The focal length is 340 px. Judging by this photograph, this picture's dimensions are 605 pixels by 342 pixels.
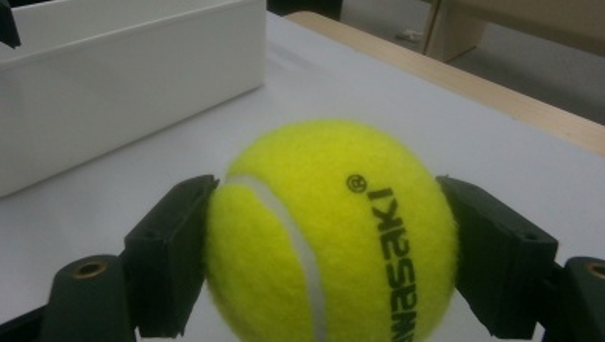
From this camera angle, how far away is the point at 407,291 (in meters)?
0.063

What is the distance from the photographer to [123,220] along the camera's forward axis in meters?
0.233

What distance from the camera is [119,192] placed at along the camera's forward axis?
9.88 inches

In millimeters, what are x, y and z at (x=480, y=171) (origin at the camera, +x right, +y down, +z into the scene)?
(149, 0, 286)

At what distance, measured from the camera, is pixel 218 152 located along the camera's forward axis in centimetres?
28.8

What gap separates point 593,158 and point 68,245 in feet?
1.397

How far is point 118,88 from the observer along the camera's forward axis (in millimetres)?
251

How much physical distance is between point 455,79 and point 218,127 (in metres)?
0.315

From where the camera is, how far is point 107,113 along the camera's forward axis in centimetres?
25.6

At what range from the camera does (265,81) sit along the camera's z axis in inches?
14.75

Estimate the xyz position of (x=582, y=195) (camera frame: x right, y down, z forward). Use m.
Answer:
(0.221, 0.020, 0.270)

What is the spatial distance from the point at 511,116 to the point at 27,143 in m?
0.423

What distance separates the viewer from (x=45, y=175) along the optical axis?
9.82 inches

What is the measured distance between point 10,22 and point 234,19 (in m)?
0.164

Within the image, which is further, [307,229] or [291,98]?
[291,98]

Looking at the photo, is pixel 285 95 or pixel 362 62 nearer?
pixel 285 95

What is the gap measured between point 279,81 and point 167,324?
0.338 metres

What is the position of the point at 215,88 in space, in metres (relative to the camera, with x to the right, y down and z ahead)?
(-0.082, -0.078, 0.317)

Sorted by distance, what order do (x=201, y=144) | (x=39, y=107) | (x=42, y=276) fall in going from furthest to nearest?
1. (x=201, y=144)
2. (x=39, y=107)
3. (x=42, y=276)

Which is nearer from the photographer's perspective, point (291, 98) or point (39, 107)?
point (39, 107)

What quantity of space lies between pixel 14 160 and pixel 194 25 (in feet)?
0.535

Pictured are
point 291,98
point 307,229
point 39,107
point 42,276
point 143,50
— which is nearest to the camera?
point 307,229

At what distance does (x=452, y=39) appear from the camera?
1.745 m
